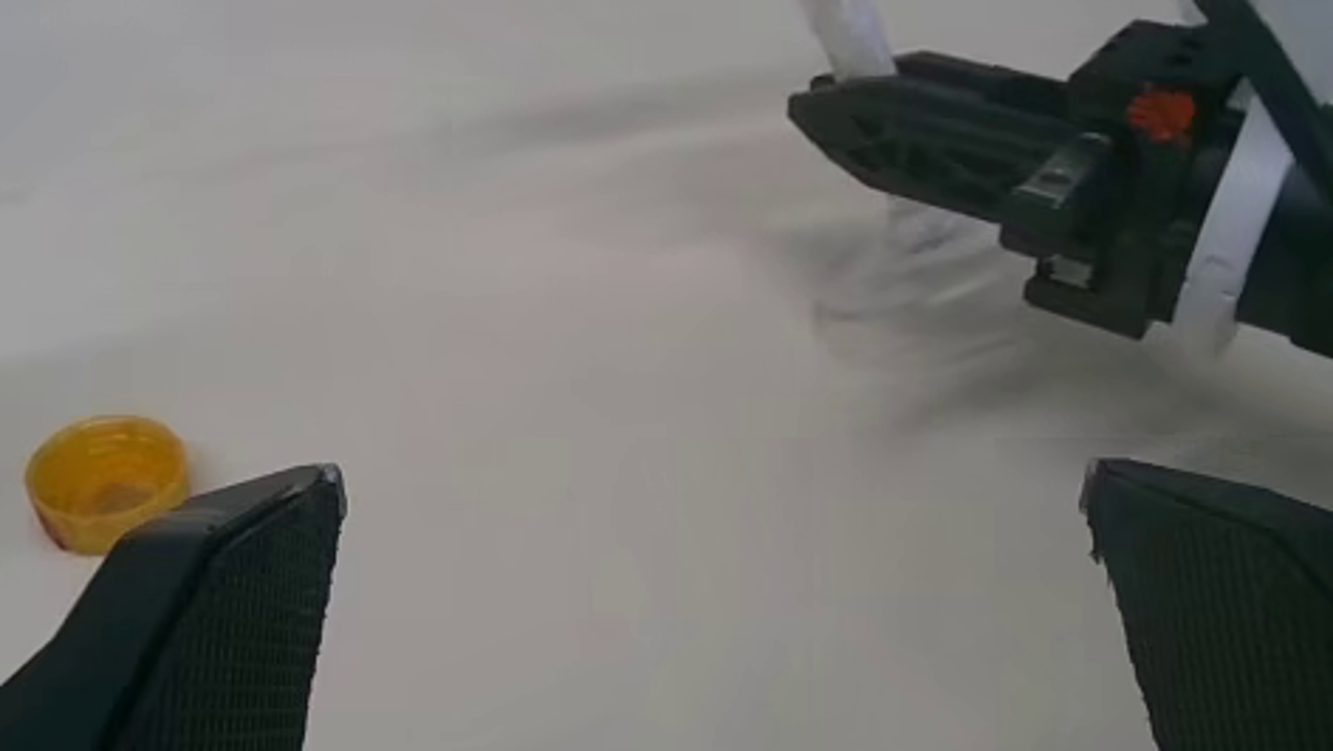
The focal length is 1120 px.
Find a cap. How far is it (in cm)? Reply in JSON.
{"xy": [111, 481], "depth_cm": 25.3}
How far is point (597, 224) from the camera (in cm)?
35.2
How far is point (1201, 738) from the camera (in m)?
0.084
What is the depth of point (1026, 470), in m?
0.284
